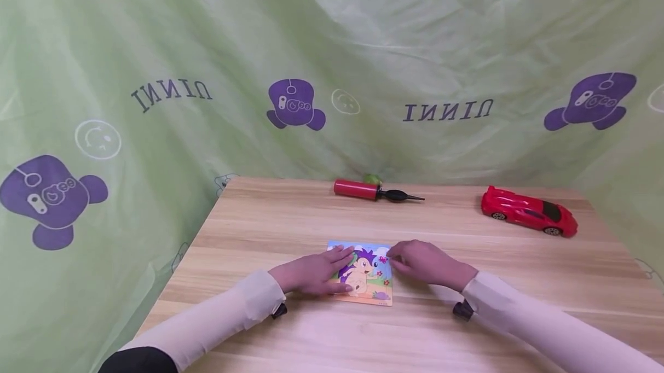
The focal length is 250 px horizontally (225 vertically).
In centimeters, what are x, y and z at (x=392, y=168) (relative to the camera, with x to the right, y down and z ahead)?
(16.8, -5.4, 70.7)

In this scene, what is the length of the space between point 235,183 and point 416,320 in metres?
0.625

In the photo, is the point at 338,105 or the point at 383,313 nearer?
the point at 383,313

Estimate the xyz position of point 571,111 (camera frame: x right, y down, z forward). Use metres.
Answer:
(0.502, -0.175, 0.533)

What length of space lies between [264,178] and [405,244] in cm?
48.9

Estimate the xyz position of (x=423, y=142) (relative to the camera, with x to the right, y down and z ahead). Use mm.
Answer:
(215, -115, 600)

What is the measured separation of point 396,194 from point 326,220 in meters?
0.203

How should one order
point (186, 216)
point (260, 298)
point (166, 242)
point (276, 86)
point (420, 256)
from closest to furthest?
point (260, 298)
point (420, 256)
point (276, 86)
point (166, 242)
point (186, 216)

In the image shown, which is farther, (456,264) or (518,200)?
(518,200)

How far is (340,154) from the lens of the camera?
697 mm

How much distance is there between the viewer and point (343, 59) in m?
0.467

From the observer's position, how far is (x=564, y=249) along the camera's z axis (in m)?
0.559

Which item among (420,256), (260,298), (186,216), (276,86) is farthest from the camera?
(186,216)

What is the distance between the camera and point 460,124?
0.556 metres

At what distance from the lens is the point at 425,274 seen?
0.435m

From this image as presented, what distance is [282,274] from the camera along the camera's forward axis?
450mm

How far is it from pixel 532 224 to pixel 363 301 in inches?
17.66

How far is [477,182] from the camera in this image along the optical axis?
693 millimetres

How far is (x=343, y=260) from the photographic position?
55.6 centimetres

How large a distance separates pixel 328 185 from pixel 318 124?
8.63 inches

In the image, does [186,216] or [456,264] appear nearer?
[456,264]

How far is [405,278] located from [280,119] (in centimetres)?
49.1

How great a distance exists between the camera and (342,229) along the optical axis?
640 mm
